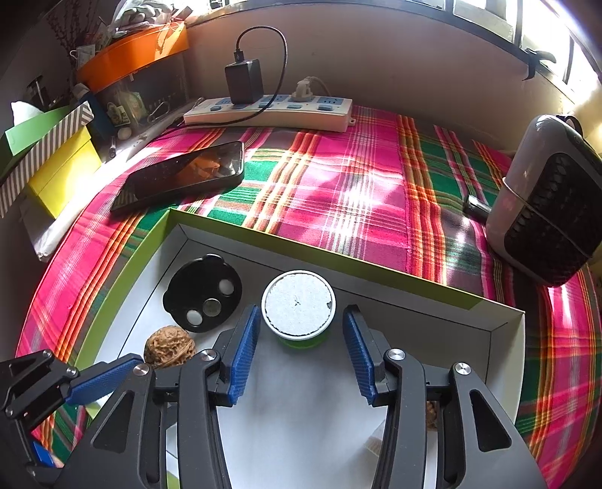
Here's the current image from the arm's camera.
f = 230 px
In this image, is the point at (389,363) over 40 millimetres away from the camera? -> yes
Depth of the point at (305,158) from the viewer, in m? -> 0.225 metres
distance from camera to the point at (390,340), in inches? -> 4.8 inches
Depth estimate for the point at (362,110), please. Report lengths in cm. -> 30.9 centimetres
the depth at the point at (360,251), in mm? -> 158 millimetres
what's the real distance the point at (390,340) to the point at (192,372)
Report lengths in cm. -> 10.6 centimetres
